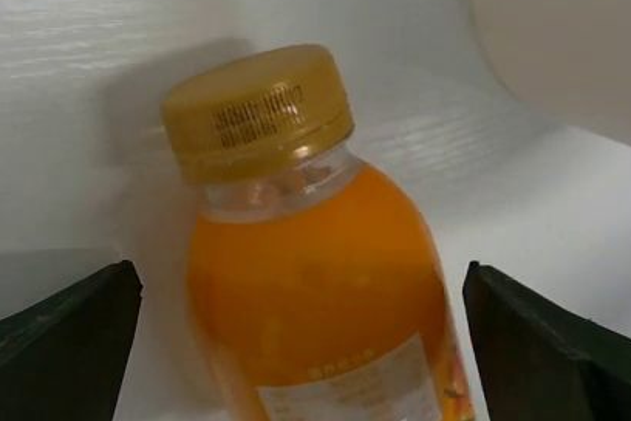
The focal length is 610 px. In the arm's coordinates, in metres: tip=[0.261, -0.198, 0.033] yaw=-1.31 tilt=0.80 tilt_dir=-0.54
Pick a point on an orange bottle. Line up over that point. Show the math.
Orange bottle: pixel (328, 324)
Going straight down, the gripper lands at: (298, 275)
Gap right in the image: about -0.014 m, after correcting for the viewing angle (in raw pixels, the point is right of the landing spot)
Gap up in the image: about 0.007 m, after correcting for the viewing angle (in raw pixels, the point is below the landing spot)
Image right, in the arm's axes = (cos(yaw), sin(yaw)) = (cos(-1.31), sin(-1.31)) = (0.258, -0.966)
Image up, in the arm's axes = (-sin(yaw), cos(yaw)) = (0.966, 0.258)
Move = gap right * image right + gap up * image up = -0.014 * (0.258, -0.966) + 0.007 * (0.966, 0.258) = (0.003, 0.015) m
Goal = tip + move = (0.261, -0.198) + (0.003, 0.015) = (0.264, -0.183) m
Length of the move = sqrt(0.003^2 + 0.015^2) = 0.015 m
Already lined up (within 0.02 m)? 0.015 < 0.02, so yes
